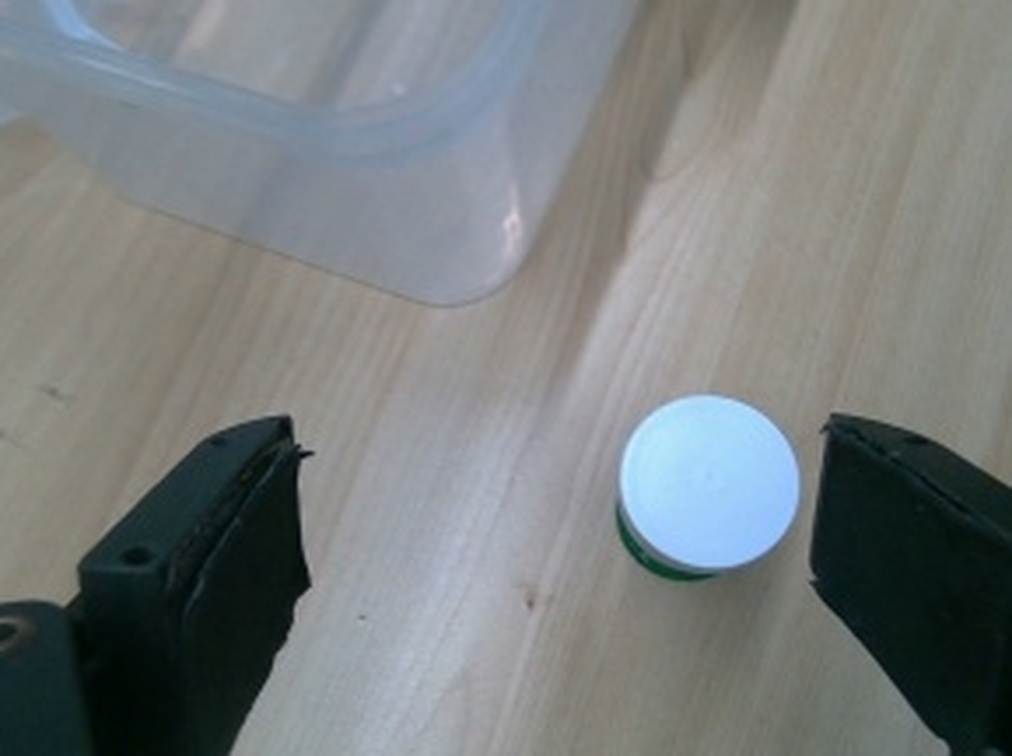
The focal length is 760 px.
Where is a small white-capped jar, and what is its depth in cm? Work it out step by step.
Position in the image: (709, 484)
Endpoints: (618, 488), (800, 488)
Size in pixels = 800 - 618 = 182 px
Physical size ≈ 4.0 cm
Distance from the camera = focal length · physical size / size in pixels = 760 · 4.0 / 182 = 16.7 cm
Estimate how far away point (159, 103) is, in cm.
17.7
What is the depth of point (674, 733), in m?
0.206
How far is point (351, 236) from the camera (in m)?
0.219
